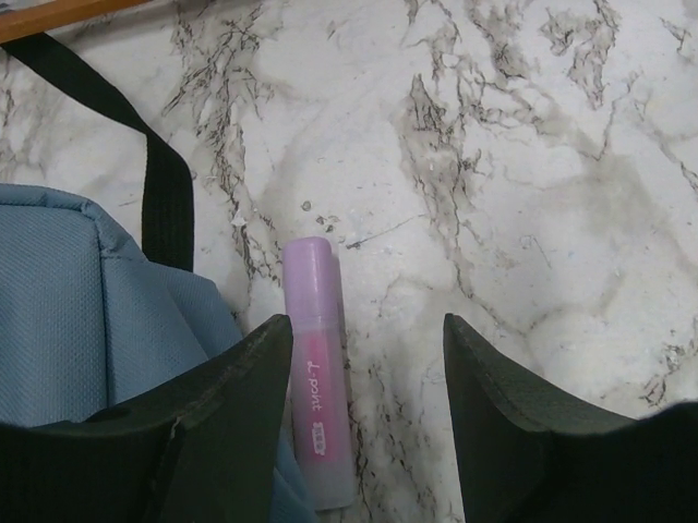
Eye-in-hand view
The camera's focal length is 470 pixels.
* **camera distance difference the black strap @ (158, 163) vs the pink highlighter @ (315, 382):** 0.080 m.
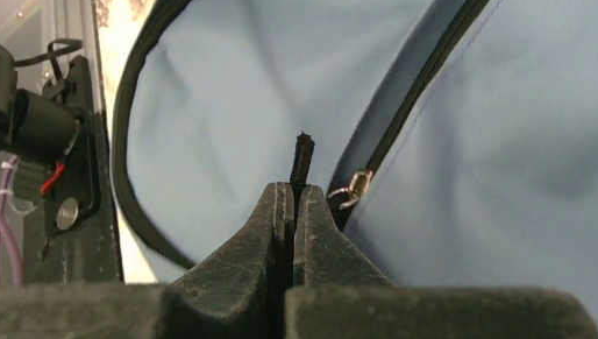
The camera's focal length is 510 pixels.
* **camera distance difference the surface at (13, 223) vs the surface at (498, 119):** 0.358 m.
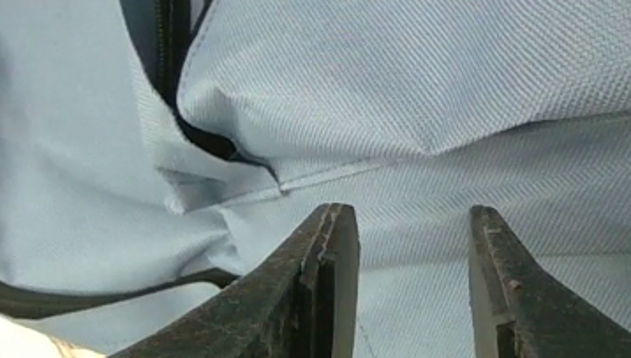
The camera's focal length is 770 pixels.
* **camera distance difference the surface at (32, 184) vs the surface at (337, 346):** 0.208 m.
